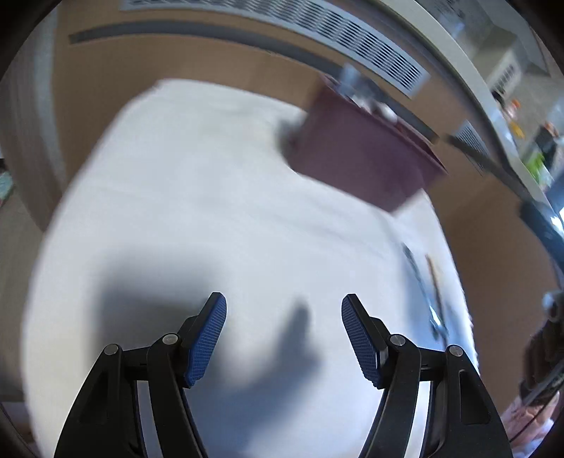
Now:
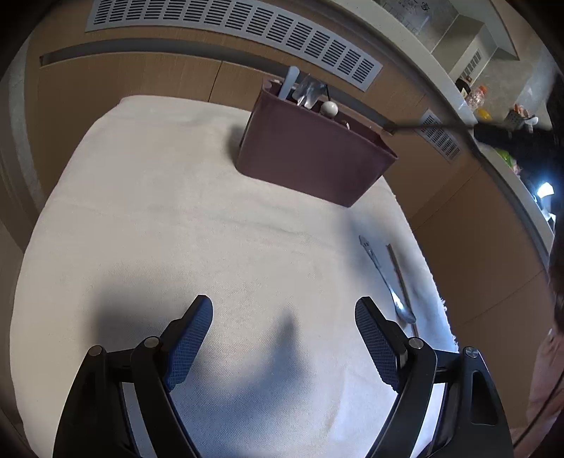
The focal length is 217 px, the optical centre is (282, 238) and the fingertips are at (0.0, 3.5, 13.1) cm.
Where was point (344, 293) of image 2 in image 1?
[388, 304]
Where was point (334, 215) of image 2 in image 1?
[382, 221]
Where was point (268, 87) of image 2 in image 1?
[330, 85]
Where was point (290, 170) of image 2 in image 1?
[344, 172]
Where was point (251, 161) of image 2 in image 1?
[306, 159]
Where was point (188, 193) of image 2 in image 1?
[232, 185]
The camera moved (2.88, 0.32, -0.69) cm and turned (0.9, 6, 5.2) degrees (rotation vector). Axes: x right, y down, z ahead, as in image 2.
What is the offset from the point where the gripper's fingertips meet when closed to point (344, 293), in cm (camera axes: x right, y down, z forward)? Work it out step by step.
Match in image 1: (388, 304)
Lens distortion: too large to triangulate
Depth by eye ≈ 21.1 cm
Right of the camera ≈ 6.4 cm
Down from the camera ≈ 5.6 cm
From the fingertips = (right, down, depth) - fingertips = (6.4, 5.6, 21.1) - (0.0, 3.5, 13.1) = (6.4, 2.1, 8.0) cm
Between the fingers? no
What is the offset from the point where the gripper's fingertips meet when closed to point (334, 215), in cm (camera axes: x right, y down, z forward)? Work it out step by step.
Match in image 1: (382, 221)
Lens distortion: too large to triangulate
Depth by eye ≈ 28.0 cm
Right of the camera ≈ 6.8 cm
Down from the camera ≈ -3.1 cm
From the fingertips = (right, down, depth) - fingertips = (6.8, -3.1, 28.0) - (0.0, 3.5, 13.1) = (6.8, -6.6, 14.9) cm
Between the fingers? no
